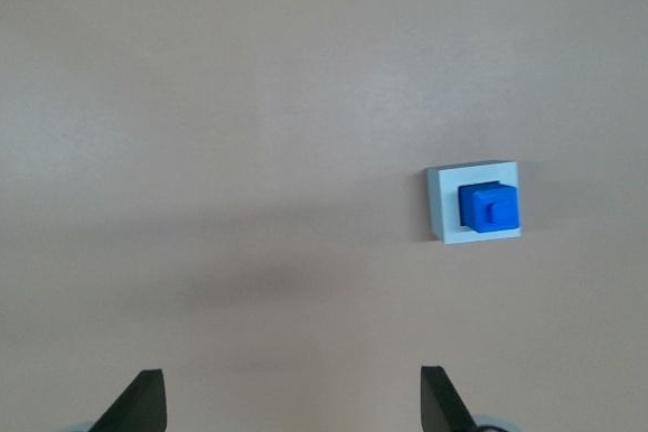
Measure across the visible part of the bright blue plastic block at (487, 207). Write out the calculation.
Physical span ≈ 6.6 cm
Edge pixels: (460, 210), (517, 204)
Span in pixels = sqrt((517 - 460)^2 + (210 - 204)^2) = 57 px
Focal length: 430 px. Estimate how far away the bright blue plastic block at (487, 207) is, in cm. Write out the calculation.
Depth = focal length * physical span / span in pixels = 430 * 6.6 / 57 = 49.8 cm
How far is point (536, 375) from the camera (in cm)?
62.2
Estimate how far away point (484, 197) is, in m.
0.461
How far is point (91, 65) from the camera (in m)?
0.587
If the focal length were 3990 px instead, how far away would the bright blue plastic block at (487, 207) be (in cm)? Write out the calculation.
Depth = focal length * physical span / span in pixels = 3990 * 6.6 / 57 = 462.0 cm
